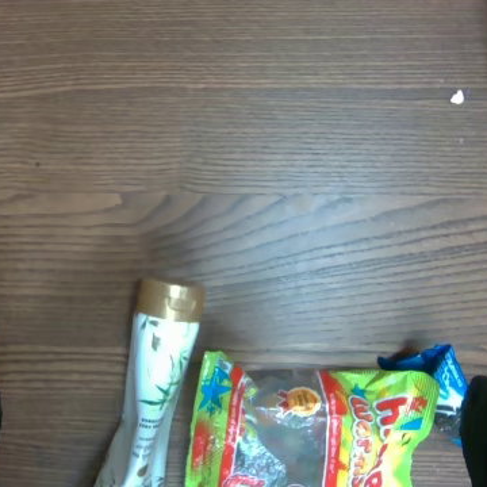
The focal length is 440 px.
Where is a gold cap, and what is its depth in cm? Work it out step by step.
Pixel: (171, 299)
Opposite edges: (138, 294), (203, 305)
Size in pixels = √((203 - 138)² + (305 - 294)²) = 66 px
Physical size ≈ 4.7 cm
Depth = focal length · physical size / size in pixels = 440 · 4.7 / 66 = 31.3 cm
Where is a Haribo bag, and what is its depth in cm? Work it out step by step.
Pixel: (306, 428)
Opposite edges: (193, 418), (419, 440)
Size in pixels = √((419 - 193)² + (440 - 418)²) = 227 px
Physical size ≈ 16.4 cm
Depth = focal length · physical size / size in pixels = 440 · 16.4 / 227 = 31.8 cm
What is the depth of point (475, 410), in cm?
8.1
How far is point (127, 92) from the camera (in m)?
0.36
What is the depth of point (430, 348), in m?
0.35
